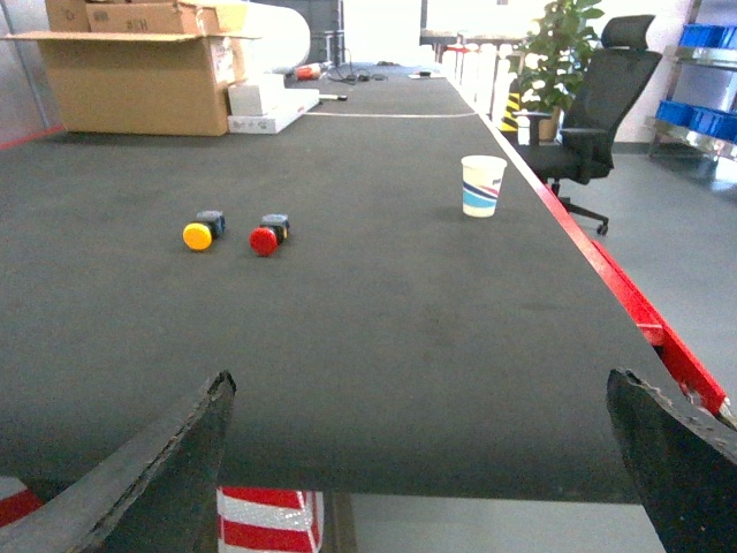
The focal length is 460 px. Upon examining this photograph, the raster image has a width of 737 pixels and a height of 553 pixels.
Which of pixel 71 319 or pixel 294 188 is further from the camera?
pixel 294 188

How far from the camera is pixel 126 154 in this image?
1.12 metres

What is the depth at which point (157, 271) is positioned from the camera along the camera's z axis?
24.32 inches

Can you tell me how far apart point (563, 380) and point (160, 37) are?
117.0 cm

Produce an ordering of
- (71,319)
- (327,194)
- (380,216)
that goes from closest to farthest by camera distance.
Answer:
(71,319) < (380,216) < (327,194)

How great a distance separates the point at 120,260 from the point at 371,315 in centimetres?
37.5

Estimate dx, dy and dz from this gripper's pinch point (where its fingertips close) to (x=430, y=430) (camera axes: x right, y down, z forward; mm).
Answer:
(37, 100, 294)

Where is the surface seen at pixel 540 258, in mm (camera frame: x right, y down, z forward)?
(235, -40, 661)

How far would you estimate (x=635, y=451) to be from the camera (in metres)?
0.09

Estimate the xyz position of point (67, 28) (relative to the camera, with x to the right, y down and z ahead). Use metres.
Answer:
(-0.819, -0.685, 1.222)

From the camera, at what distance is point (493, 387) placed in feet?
1.41

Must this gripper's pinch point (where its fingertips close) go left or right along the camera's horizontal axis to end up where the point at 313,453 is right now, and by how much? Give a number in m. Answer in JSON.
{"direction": "left", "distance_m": 0.062}

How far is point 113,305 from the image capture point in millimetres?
544

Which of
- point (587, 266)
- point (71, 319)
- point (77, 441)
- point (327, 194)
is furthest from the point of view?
point (327, 194)

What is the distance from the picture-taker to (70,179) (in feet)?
3.16

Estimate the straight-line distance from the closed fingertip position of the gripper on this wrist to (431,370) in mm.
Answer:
354

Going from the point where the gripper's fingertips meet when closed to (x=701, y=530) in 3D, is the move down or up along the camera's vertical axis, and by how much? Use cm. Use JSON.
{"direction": "down", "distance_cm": 1.7}

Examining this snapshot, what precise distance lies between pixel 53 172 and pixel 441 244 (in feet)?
2.88

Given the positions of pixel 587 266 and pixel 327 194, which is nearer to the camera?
pixel 587 266

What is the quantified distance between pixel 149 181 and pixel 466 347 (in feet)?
2.57

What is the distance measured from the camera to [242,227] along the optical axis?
2.435 feet

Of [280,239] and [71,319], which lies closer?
[71,319]

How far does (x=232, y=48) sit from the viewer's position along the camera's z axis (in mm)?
1316

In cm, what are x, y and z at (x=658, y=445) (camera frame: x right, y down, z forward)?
(5.2, 2.9, 8.4)

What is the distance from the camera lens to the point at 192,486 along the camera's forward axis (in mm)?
82

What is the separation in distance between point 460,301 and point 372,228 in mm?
245

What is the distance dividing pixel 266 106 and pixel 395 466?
1188 mm
